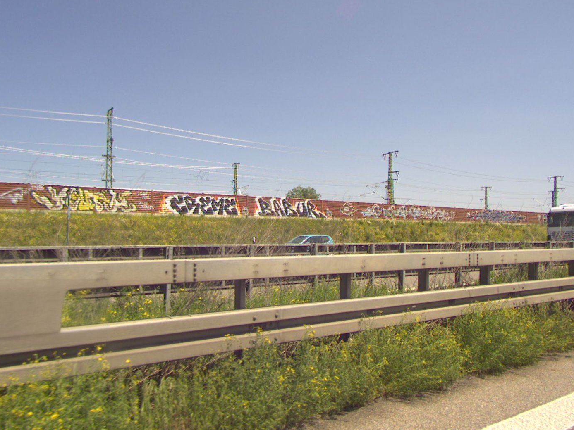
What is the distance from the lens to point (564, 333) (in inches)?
206

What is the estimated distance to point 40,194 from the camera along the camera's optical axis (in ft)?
103

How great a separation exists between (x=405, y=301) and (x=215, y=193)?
36860 mm

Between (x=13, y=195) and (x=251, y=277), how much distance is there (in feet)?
111

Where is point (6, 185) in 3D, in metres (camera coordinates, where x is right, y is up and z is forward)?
(-21.86, 2.23, 30.17)

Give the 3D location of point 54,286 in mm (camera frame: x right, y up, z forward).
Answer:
(-1650, -485, 2770)

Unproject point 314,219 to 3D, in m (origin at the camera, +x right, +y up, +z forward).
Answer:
(2.92, -0.54, 44.78)

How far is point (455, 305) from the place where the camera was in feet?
16.2

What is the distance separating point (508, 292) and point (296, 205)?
133ft

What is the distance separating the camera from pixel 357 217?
4867 cm

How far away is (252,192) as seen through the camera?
141 feet

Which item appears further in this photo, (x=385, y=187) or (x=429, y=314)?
(x=385, y=187)

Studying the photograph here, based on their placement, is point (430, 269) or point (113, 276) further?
point (430, 269)

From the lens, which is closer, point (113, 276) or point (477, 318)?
point (113, 276)

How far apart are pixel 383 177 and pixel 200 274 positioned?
221ft

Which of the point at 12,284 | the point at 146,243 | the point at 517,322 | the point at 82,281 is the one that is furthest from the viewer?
the point at 146,243

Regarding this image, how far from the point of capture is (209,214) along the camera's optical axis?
3840 centimetres

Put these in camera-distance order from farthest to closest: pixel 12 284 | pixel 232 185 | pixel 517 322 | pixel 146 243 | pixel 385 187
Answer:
pixel 232 185
pixel 385 187
pixel 146 243
pixel 517 322
pixel 12 284

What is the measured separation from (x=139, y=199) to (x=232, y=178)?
142 ft

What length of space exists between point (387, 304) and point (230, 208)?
37.4 m

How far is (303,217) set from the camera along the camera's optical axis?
4453 cm

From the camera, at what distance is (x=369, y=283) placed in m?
6.90

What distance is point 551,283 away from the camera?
21.2ft
